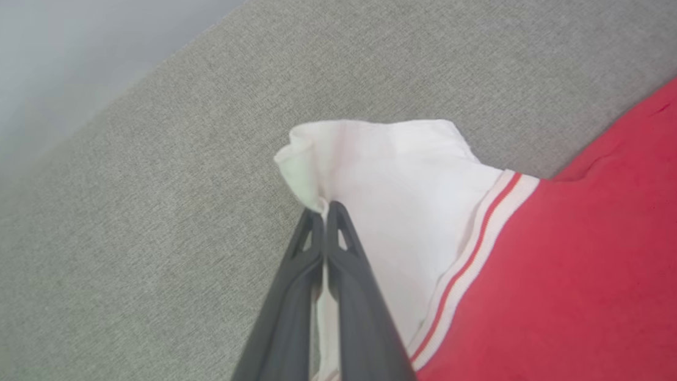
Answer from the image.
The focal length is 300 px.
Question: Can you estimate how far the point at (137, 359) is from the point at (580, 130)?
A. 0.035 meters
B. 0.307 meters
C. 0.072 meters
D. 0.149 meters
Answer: B. 0.307 meters

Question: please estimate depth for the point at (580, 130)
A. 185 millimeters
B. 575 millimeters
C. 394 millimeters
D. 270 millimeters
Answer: A. 185 millimeters

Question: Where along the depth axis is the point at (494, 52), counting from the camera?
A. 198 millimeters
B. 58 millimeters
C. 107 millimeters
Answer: A. 198 millimeters

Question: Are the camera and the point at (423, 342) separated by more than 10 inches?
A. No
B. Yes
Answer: A. No

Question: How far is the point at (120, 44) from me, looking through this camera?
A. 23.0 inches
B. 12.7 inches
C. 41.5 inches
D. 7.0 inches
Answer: B. 12.7 inches

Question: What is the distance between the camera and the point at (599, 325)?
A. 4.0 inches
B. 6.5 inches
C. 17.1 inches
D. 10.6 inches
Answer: B. 6.5 inches

